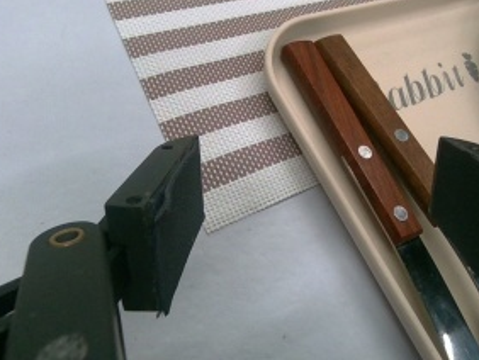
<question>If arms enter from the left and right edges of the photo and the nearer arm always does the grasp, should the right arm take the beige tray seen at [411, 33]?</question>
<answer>Yes.</answer>
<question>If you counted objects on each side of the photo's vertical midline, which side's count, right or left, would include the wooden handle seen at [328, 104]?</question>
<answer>Right.</answer>
